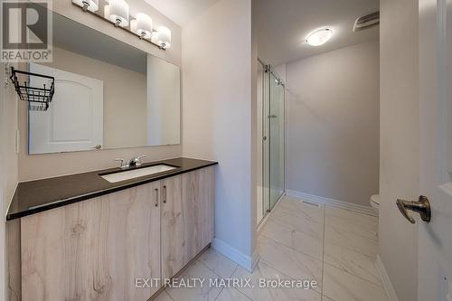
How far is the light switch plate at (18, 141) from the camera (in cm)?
88.5
